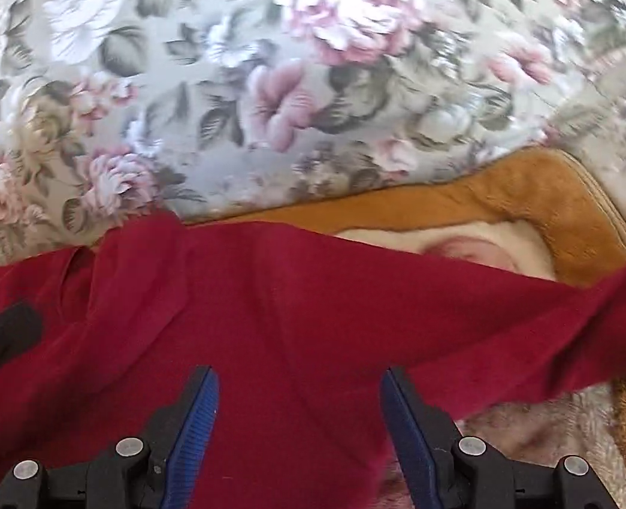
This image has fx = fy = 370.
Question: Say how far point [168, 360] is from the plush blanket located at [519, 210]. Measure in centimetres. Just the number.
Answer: 26.4

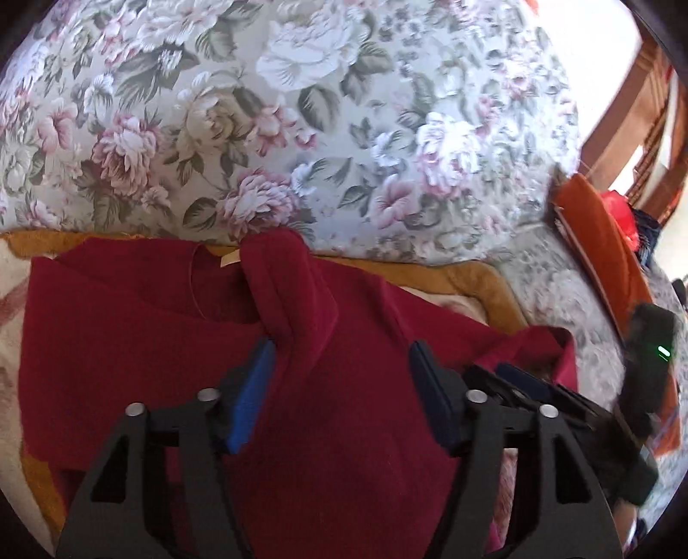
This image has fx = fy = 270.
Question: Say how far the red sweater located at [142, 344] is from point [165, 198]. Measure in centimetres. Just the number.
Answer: 15.0

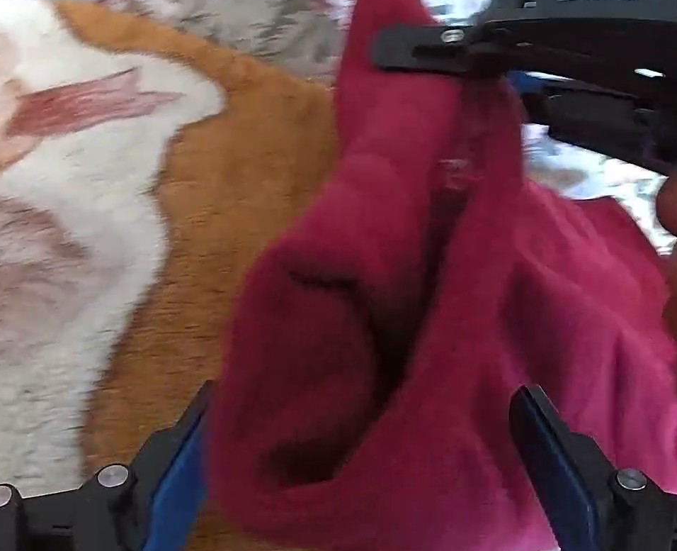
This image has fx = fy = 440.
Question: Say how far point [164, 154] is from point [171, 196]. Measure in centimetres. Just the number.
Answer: 2.4

